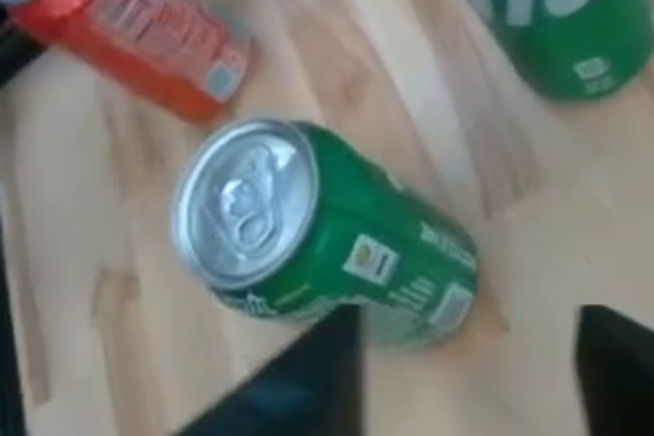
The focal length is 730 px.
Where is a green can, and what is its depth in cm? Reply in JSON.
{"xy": [308, 236], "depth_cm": 20.7}
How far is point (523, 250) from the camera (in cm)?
30.5
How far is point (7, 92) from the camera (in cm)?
50.4
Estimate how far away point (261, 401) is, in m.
0.073
